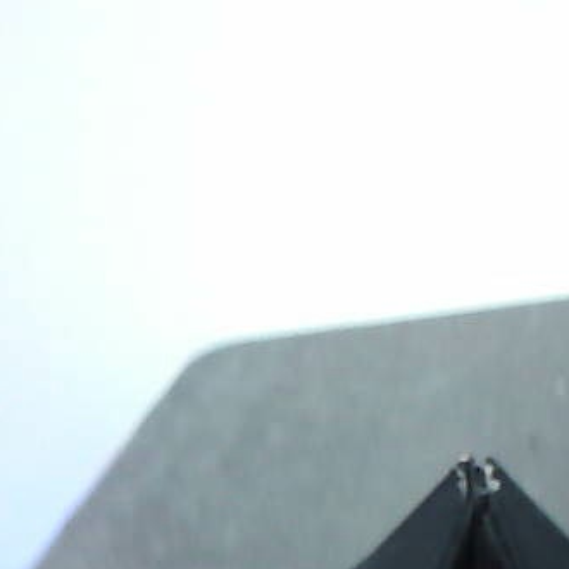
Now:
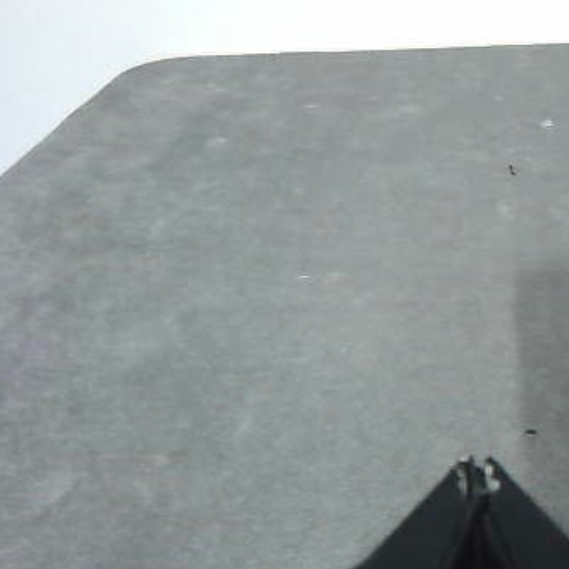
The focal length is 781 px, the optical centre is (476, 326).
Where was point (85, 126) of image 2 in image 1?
[161, 424]
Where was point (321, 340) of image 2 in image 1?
out of view
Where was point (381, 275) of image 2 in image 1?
out of view
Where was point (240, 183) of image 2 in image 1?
[298, 478]
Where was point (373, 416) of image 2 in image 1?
out of view
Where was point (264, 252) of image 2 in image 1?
[323, 554]
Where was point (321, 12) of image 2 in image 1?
[358, 294]
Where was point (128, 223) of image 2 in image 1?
[205, 531]
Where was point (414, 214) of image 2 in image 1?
hidden
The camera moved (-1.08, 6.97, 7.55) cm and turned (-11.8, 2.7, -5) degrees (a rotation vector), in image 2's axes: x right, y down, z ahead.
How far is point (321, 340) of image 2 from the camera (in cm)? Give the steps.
Match in image 1: out of view, so can't triangulate
Estimated depth: about 35.6 cm
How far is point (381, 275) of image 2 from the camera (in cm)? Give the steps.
Match in image 1: out of view, so can't triangulate
Estimated depth: about 40.0 cm
